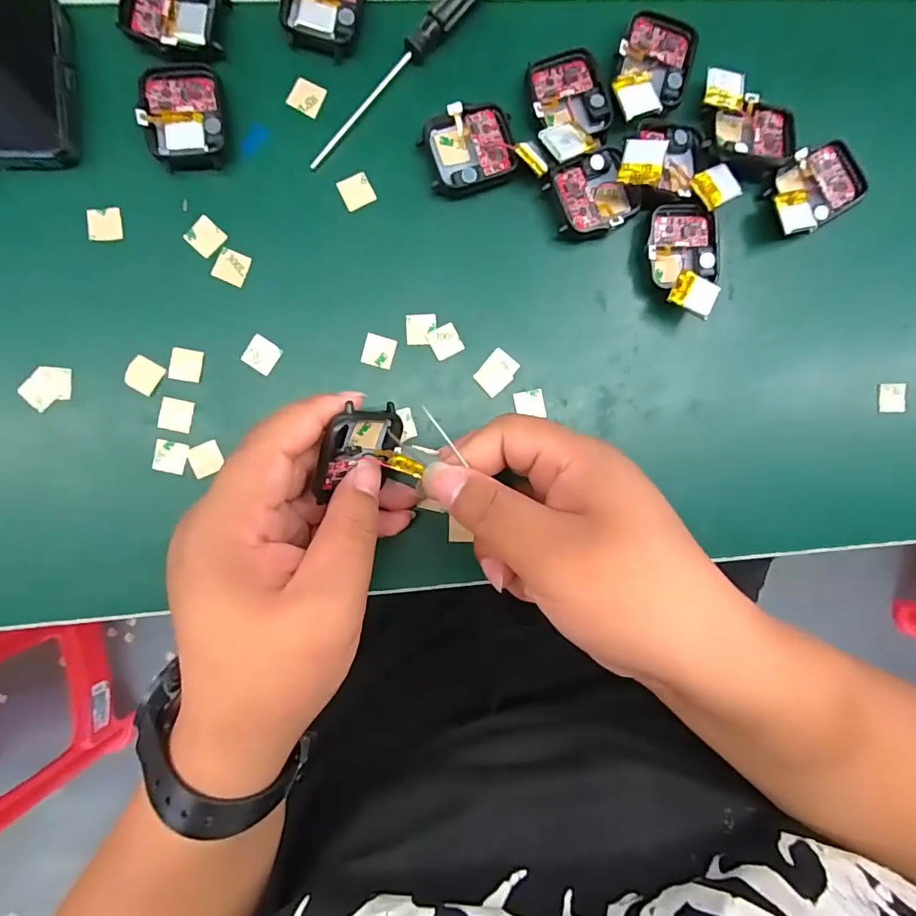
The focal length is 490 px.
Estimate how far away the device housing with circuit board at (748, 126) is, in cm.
25.2
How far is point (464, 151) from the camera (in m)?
0.241
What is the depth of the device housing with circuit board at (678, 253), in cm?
25.6
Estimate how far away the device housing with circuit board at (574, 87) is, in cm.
24.6
